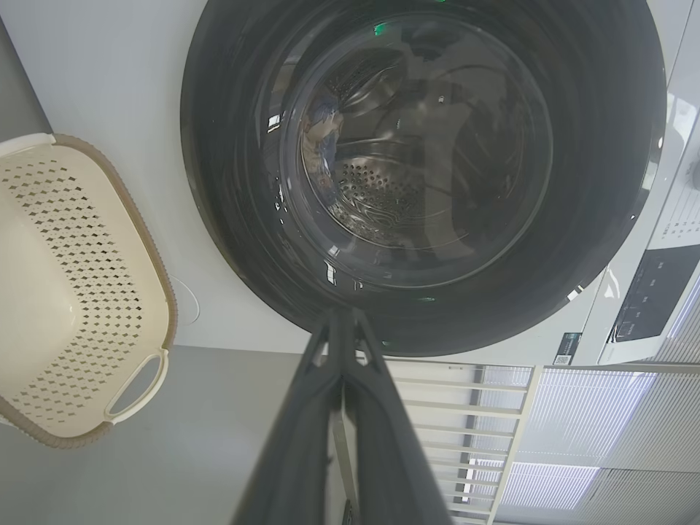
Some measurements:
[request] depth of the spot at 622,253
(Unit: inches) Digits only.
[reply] 14.7
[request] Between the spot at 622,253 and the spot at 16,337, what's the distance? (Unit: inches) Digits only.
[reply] 26.7
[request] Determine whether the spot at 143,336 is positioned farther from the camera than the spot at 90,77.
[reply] Yes.
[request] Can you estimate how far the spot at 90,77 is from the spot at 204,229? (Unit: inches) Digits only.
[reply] 7.8
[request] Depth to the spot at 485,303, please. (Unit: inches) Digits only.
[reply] 15.9
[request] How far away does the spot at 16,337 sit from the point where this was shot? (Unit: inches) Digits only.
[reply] 15.5
